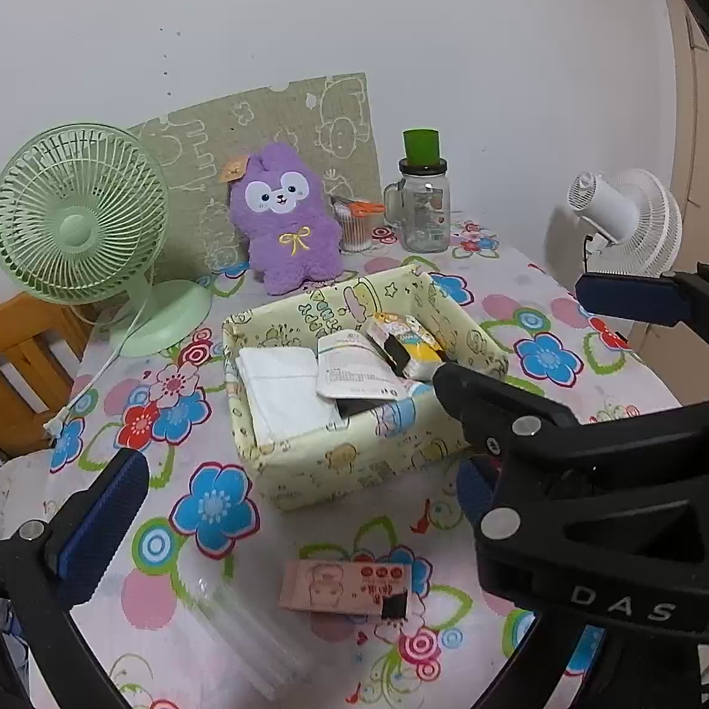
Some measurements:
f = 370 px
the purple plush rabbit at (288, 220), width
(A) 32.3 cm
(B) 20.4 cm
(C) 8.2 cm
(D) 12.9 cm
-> (D)
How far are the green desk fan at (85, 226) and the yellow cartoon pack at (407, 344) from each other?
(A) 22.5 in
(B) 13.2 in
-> (B)
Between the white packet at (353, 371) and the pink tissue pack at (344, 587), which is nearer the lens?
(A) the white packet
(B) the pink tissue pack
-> (B)
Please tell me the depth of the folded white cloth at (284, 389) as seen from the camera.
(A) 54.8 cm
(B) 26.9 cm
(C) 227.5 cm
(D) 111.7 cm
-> (B)
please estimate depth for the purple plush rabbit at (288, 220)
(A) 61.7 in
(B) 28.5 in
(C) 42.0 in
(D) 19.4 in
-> (D)
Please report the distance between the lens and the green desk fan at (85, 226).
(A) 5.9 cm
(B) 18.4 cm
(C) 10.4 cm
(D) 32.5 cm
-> (D)
